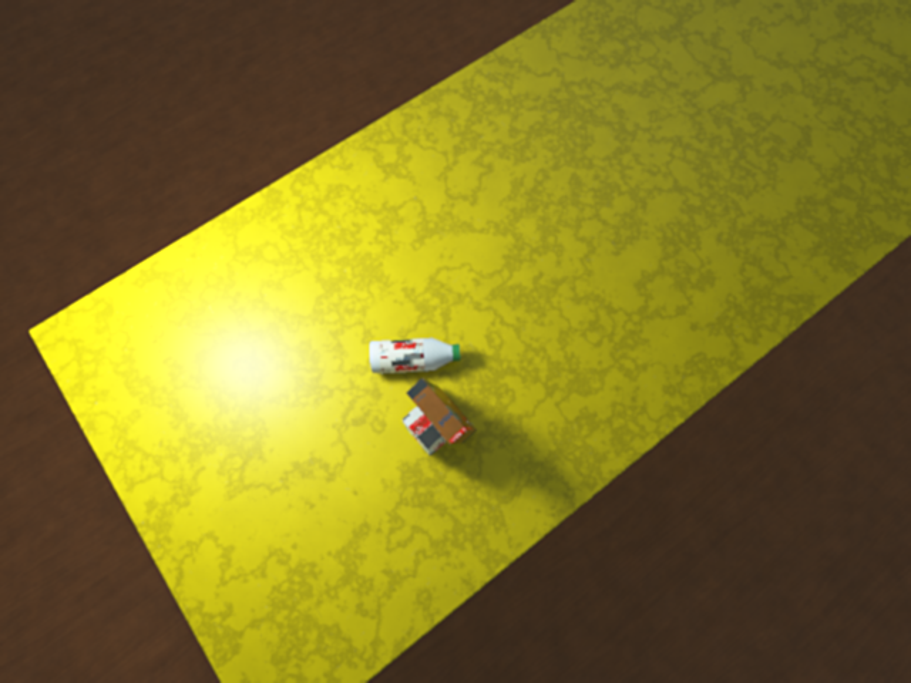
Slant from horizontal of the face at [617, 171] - 0 degrees
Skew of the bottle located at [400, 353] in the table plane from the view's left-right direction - 4 degrees
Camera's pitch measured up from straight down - 17 degrees
